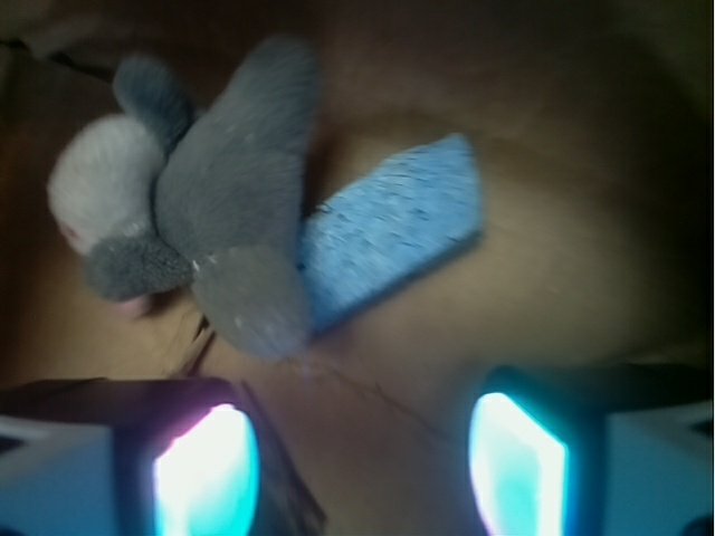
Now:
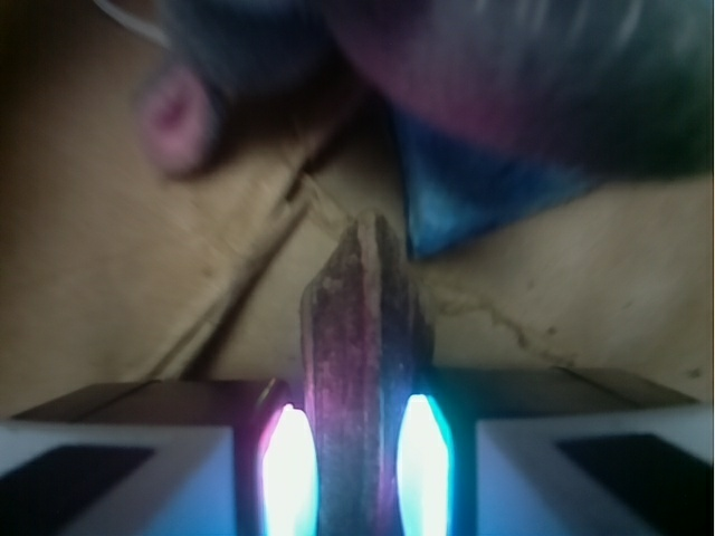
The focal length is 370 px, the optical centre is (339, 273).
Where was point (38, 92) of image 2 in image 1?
[53, 265]
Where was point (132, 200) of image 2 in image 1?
[118, 330]
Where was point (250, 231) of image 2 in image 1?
[187, 344]
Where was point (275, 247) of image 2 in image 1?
[202, 352]
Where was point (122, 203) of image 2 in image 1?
[113, 332]
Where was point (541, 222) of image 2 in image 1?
[359, 320]
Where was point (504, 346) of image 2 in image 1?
[349, 399]
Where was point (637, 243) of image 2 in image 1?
[424, 326]
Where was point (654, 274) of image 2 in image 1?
[440, 344]
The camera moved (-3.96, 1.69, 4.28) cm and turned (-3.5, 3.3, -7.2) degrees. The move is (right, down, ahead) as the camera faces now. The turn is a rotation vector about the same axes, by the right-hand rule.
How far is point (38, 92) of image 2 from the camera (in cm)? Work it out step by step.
Same point in image 1: (53, 265)
Lens distortion: too large to triangulate
Depth ≈ 7.5 cm
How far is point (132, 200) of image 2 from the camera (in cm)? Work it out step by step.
Same point in image 1: (118, 330)
Lens distortion: small
With the camera's turn undone = (118, 330) rotated by (3.5, -3.3, 7.2) degrees = (85, 278)
Disparity in y = 278 - 200 = 78 px
Pixels from centre = 278 - 273 = 5 px
Depth = (focal length * move down - pixels from centre * move ahead) / disparity = (370 * 1.69 - 5 * 4.28) / 78 = (625.3 - 21.4) / 78 = 603.9 / 78 = 7.7 cm
